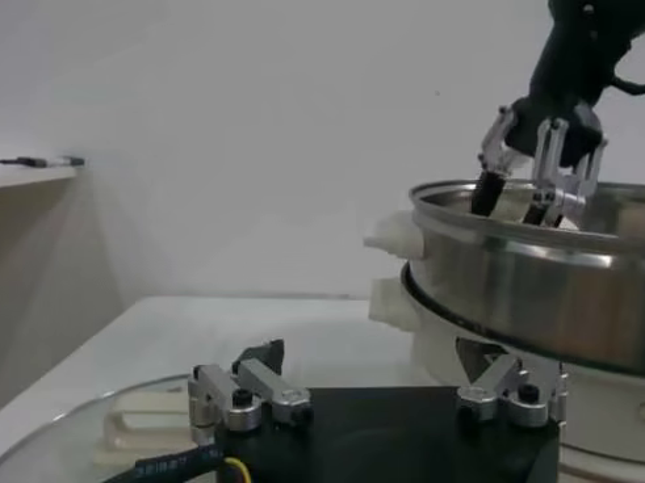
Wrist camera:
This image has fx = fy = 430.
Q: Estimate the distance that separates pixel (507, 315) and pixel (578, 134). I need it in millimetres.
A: ~138 mm
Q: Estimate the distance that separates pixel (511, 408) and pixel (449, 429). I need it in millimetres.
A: ~25 mm
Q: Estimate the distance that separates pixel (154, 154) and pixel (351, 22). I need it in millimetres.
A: ~365 mm
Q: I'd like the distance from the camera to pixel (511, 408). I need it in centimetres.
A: ~15.1 cm
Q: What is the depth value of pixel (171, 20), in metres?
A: ~0.656 m
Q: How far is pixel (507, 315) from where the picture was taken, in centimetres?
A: ~24.9 cm
